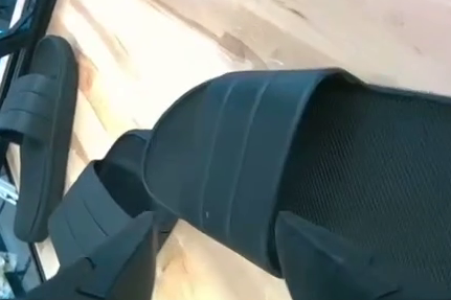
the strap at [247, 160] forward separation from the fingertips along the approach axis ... 49 millimeters
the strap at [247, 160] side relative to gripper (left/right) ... Right
